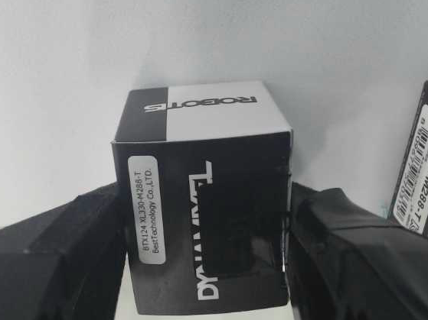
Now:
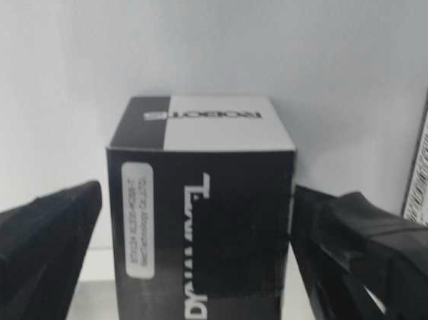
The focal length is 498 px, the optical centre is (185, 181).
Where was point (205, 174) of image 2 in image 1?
[207, 161]
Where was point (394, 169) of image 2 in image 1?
[387, 161]
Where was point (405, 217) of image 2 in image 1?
[395, 207]
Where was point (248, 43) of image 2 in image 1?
[253, 33]
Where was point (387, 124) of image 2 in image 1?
[383, 117]
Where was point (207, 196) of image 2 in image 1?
[210, 182]
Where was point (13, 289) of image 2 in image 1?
on the gripper
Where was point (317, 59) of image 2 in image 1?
[319, 51]
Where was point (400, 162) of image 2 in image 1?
[394, 154]
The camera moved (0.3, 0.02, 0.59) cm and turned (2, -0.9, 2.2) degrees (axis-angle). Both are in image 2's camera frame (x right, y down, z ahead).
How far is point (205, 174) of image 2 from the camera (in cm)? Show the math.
Match in image 1: (207, 161)
Lens distortion: small
Corrected for the turn = (207, 161) rotated by (-2, 0.9, -2.2) degrees = (214, 177)
Disparity in x = 214 - 205 = 9 px, too small to triangulate
Depth by eye ≈ 12.7 cm
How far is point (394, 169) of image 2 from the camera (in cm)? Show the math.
Match in image 1: (387, 161)
Lens distortion: small
Corrected for the turn = (387, 161) rotated by (-2, 0.9, -2.2) degrees = (395, 170)
Disparity in x = 395 - 394 = 1 px, too small to triangulate
Depth by eye ≈ 18.4 cm
